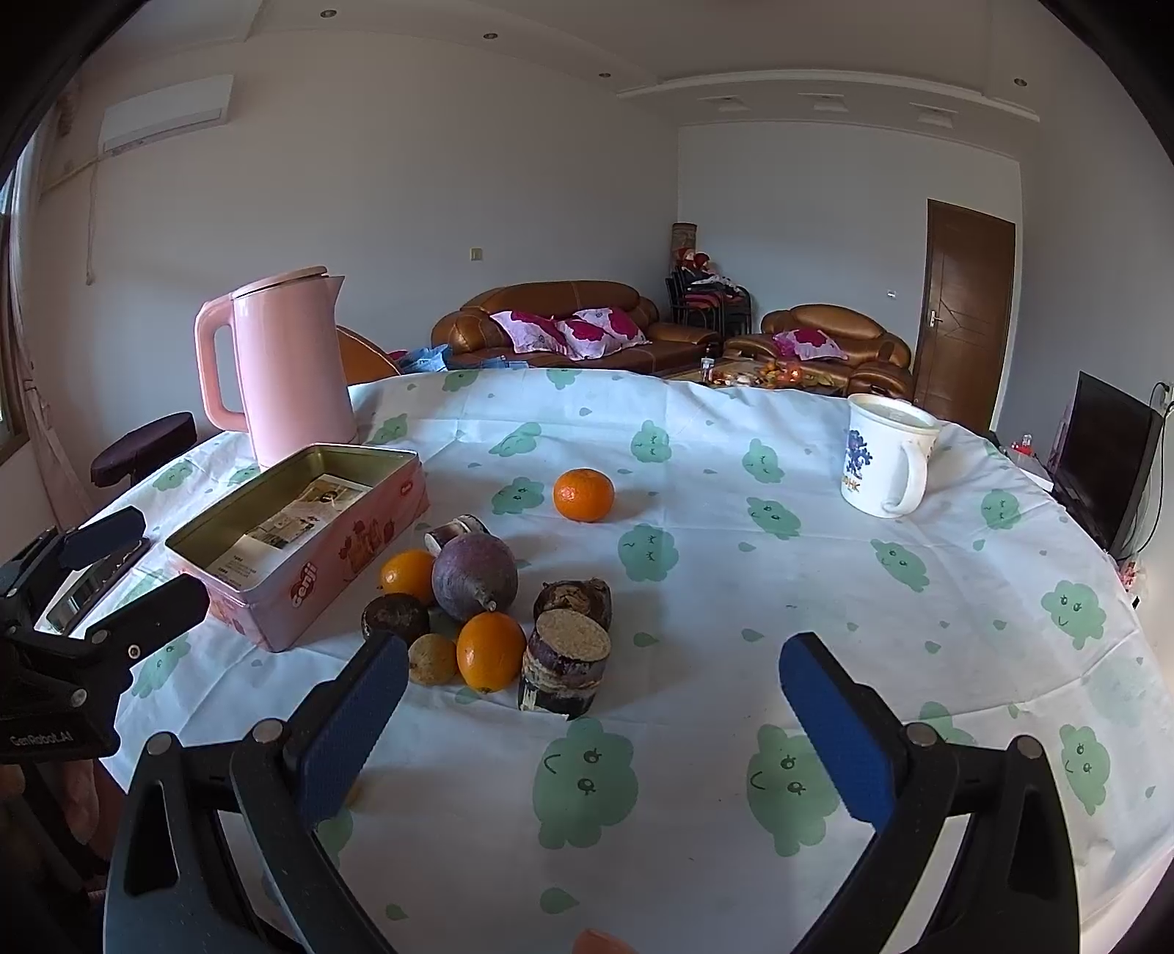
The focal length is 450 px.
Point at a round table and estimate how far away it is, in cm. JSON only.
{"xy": [734, 587], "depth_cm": 28.3}
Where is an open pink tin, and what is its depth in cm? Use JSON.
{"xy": [308, 521], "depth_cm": 34.8}
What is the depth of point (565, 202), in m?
3.026
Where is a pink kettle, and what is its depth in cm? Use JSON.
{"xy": [282, 360], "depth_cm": 38.3}
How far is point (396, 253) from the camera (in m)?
2.257
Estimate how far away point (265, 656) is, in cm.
21.4
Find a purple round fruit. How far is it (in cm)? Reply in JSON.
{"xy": [473, 577], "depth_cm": 23.1}
